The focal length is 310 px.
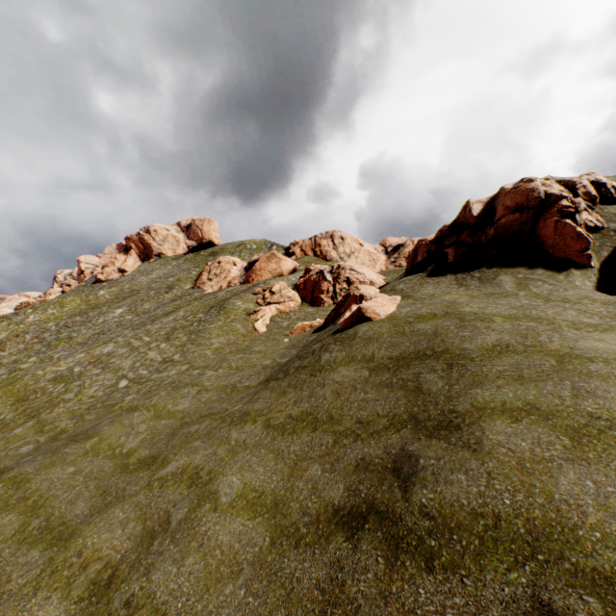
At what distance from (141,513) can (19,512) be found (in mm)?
5688

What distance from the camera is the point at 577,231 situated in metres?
16.2

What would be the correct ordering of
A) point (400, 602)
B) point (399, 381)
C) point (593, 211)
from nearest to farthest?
point (400, 602)
point (399, 381)
point (593, 211)

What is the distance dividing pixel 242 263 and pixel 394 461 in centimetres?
5682

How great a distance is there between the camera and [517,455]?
6.48 meters

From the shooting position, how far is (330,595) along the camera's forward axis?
18.6ft

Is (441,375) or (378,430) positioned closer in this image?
(378,430)

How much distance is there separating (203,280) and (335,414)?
53.4 metres

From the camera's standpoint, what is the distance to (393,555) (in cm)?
581

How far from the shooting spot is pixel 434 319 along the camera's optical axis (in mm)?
14344

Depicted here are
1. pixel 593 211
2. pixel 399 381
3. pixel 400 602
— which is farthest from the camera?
pixel 593 211

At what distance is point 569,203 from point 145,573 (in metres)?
24.5

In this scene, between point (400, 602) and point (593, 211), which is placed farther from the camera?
point (593, 211)

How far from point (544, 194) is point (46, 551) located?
2733 cm

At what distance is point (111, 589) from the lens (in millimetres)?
7594

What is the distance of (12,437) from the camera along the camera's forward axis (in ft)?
65.9

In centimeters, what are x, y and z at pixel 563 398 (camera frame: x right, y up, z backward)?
(631, -225, -761)

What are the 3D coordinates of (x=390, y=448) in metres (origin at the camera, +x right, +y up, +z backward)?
(2.30, -3.91, -8.60)

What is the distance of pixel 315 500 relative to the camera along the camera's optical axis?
320 inches

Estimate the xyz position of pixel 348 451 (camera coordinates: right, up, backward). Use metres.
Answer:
(1.23, -4.33, -9.27)

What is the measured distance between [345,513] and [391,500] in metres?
1.21

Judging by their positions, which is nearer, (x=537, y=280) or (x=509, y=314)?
(x=509, y=314)

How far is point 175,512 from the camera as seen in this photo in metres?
9.27
